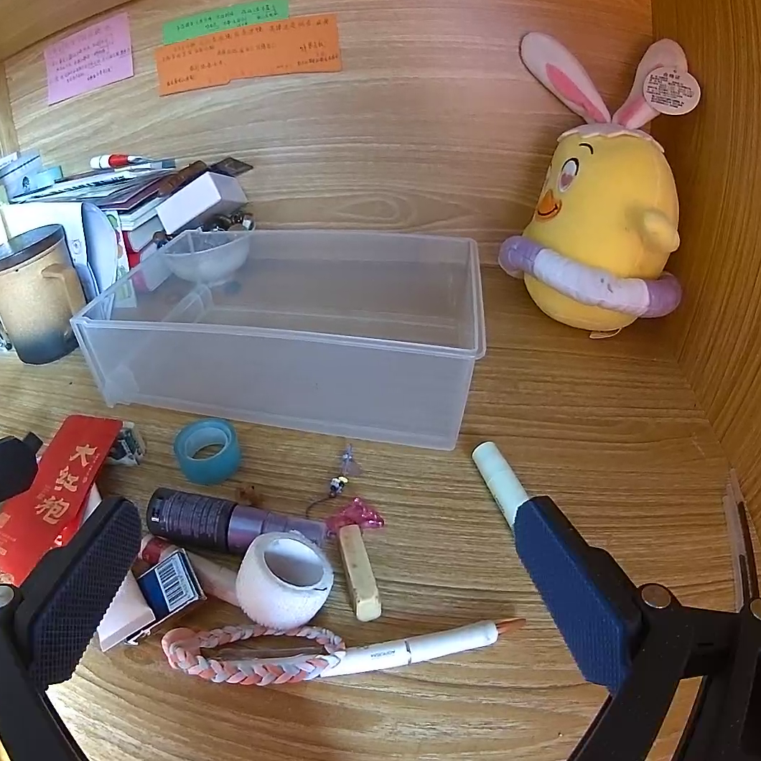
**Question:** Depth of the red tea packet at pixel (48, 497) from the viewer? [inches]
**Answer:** 8.3 in

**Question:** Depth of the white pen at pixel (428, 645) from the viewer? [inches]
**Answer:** 6.0 in

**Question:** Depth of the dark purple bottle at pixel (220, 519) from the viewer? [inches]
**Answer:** 7.7 in

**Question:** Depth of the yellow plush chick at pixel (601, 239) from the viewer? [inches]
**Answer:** 10.2 in

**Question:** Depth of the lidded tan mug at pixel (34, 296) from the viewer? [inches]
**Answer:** 12.7 in

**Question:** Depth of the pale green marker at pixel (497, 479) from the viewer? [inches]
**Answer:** 8.5 in

